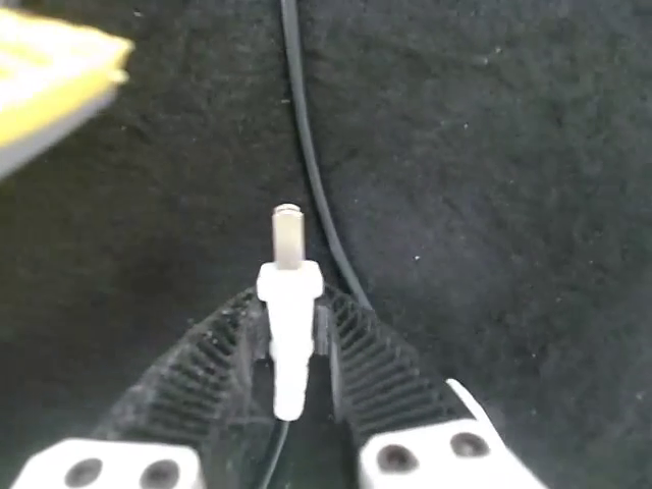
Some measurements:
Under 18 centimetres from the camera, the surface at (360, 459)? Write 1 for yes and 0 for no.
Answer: 1
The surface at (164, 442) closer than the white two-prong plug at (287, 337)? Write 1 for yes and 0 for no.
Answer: 1
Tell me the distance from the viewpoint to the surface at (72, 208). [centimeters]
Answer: Around 11.5 centimetres.
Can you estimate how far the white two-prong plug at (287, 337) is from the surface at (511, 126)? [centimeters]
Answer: It's about 7.9 centimetres.
